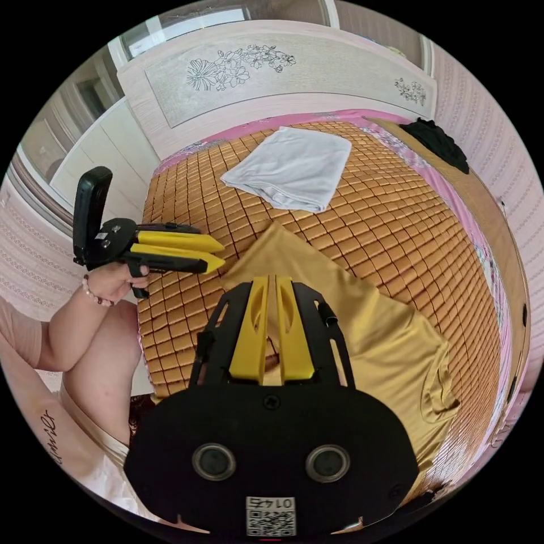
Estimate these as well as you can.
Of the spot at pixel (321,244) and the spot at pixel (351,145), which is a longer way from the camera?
The spot at pixel (351,145)

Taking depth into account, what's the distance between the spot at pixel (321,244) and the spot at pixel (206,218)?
238 mm

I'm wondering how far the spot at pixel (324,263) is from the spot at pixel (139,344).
391 mm

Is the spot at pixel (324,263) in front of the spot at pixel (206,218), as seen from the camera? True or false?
True

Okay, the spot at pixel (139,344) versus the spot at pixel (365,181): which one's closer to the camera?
The spot at pixel (139,344)

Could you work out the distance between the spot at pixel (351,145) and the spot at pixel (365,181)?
186 mm

